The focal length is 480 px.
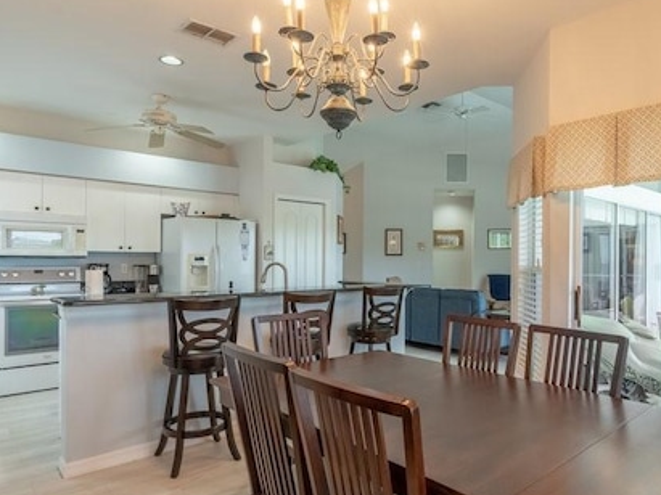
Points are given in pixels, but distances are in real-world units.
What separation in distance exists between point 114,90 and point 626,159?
158 inches

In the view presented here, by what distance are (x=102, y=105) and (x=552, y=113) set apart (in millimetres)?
4020

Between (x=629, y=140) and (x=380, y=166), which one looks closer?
(x=629, y=140)

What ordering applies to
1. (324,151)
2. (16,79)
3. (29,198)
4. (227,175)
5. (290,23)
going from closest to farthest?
1. (290,23)
2. (16,79)
3. (29,198)
4. (227,175)
5. (324,151)

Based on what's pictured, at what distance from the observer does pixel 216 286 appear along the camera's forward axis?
18.1 feet

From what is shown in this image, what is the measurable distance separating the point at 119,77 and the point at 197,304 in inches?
84.7

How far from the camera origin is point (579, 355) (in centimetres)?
201

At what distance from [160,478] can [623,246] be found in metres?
3.14

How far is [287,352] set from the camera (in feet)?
8.28

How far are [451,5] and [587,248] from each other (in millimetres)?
1648

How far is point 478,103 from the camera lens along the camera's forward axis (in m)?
6.94

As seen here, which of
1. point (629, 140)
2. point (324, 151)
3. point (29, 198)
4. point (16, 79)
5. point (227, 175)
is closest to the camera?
point (629, 140)

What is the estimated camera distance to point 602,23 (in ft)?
8.60

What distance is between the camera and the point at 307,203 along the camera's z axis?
618 centimetres

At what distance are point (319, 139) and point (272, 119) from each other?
160cm

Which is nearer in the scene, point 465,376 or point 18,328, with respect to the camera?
point 465,376

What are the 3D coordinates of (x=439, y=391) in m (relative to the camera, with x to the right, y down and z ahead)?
(0.46, 0.60, 1.93)

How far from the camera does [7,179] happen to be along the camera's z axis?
198 inches

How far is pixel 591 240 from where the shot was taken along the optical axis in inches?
111

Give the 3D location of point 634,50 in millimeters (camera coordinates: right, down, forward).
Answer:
(1654, -1073, 2461)

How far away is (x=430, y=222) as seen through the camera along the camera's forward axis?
8.86 metres

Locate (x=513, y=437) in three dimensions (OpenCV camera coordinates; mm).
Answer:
(570, 593, 1401)

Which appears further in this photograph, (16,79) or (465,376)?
(16,79)
